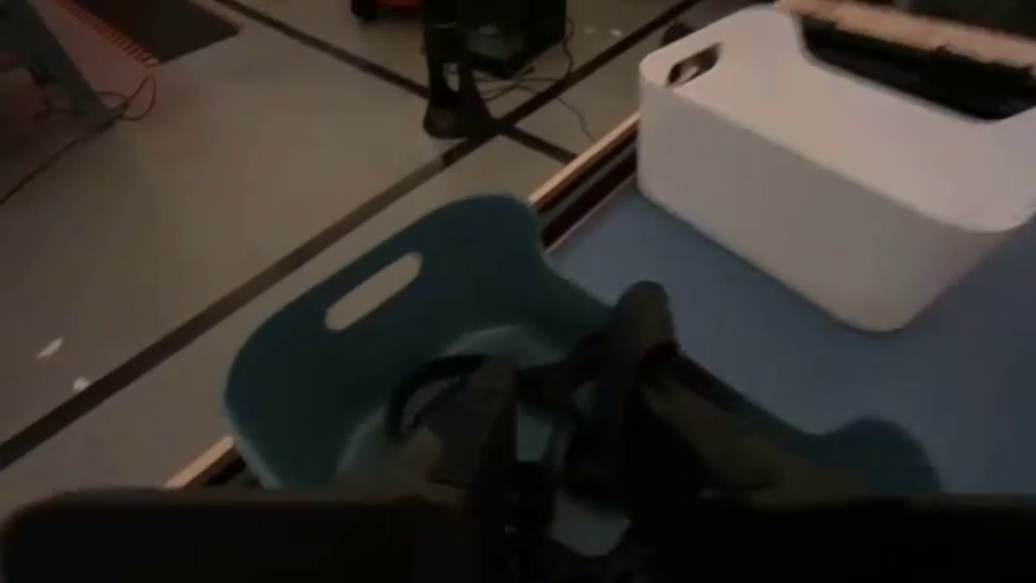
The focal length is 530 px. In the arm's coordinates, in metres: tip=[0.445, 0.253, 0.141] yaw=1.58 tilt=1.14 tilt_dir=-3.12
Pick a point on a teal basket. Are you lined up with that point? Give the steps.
Teal basket: at (488, 300)
Going straight down, the gripper lands at: (555, 571)
Gap right in the picture ≈ -0.029 m
Gap up in the picture ≈ 0.120 m
Picture right, in the arm's axes = (cos(yaw), sin(yaw)) = (cos(1.58), sin(1.58)) = (-0.009, 1.000)
Picture up, in the arm's axes = (-sin(yaw), cos(yaw)) = (-1.000, -0.009)
Move = gap right * picture right + gap up * picture up = -0.029 * (-0.009, 1.000) + 0.120 * (-1.000, -0.009) = (-0.120, -0.030) m
Goal = tip + move = (0.445, 0.253) + (-0.120, -0.030) = (0.325, 0.223) m
Distance to move = sqrt((-0.120)^2 + (-0.030)^2) = 0.124 m
Lined up (within 0.02 m)? 0.124 >= 0.02, so no
